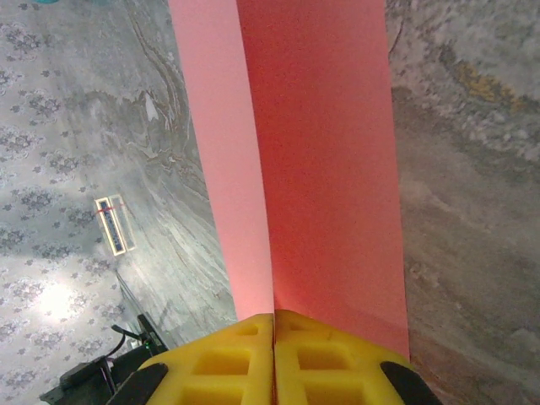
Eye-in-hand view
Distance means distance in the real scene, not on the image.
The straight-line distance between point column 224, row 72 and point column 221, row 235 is 85 mm.
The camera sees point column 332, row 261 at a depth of 98 mm.
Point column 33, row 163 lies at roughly 631 mm from the camera.
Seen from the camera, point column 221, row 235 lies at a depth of 175 mm.
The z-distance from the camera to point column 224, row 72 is 122 mm.
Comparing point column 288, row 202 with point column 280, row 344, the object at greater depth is point column 288, row 202.
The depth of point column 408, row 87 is 69 mm.
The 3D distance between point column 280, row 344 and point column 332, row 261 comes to 34 mm.
